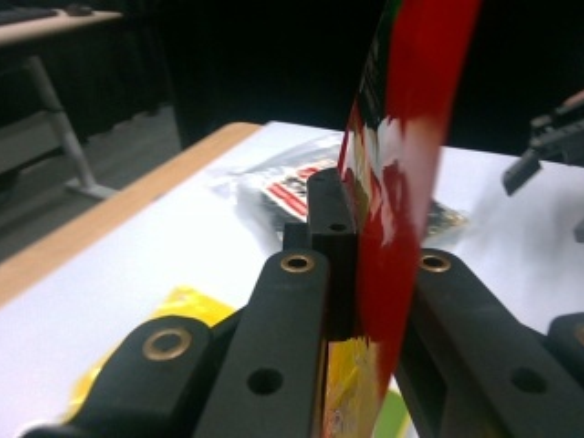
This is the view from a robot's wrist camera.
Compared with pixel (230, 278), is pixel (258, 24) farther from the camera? Yes
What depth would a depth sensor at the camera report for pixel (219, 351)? Around 0.066 m
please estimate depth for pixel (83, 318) Around 0.342 m
